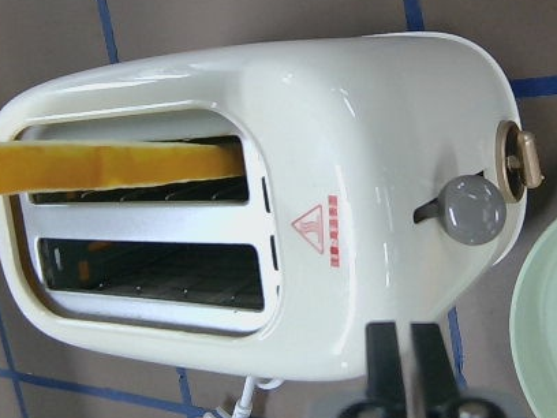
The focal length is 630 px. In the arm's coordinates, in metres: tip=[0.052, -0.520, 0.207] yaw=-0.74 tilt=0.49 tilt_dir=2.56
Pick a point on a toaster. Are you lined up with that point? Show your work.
Toaster: at (325, 201)
Spot straight below the gripper: (555, 180)
Error right in the picture ≈ -0.044 m
Error up in the picture ≈ 0.027 m (measured in the arm's xy plane; from this camera angle, the point appears below the landing spot)
Picture right, in the arm's axes = (cos(yaw), sin(yaw)) = (cos(-0.74), sin(-0.74)) = (0.738, -0.674)
Picture up, in the arm's axes = (-sin(yaw), cos(yaw)) = (0.674, 0.738)
Move = error right * picture right + error up * picture up = -0.044 * (0.738, -0.674) + 0.027 * (0.674, 0.738) = (-0.014, 0.050) m
Target = tip + move = (0.052, -0.520) + (-0.014, 0.050) = (0.038, -0.470) m
Distance to move = sqrt((-0.014)^2 + 0.050^2) = 0.052 m
Lined up (within 0.02 m)? 0.052 >= 0.02, so no
